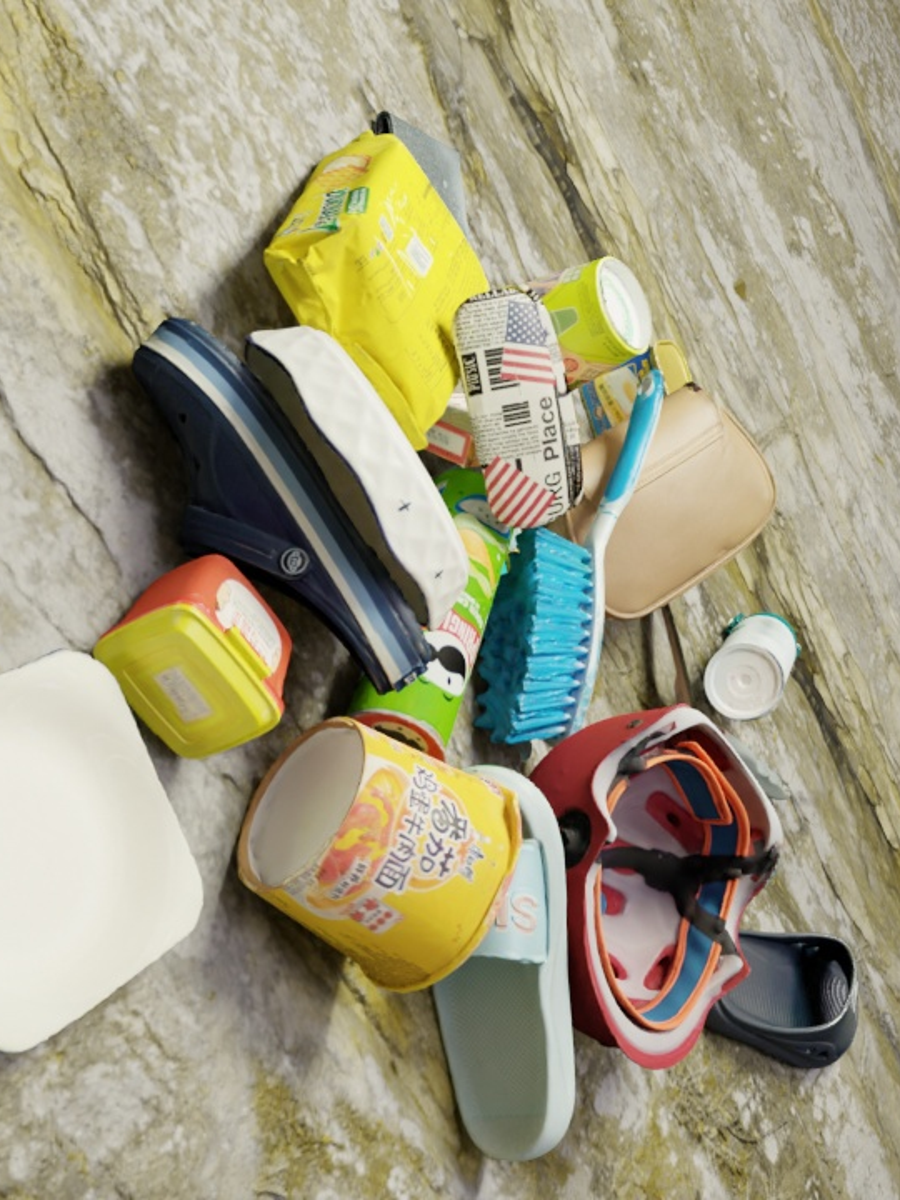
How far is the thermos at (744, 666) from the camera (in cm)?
137.1
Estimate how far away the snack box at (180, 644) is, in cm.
83.7
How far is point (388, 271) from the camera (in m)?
1.017
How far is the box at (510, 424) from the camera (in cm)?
104.8
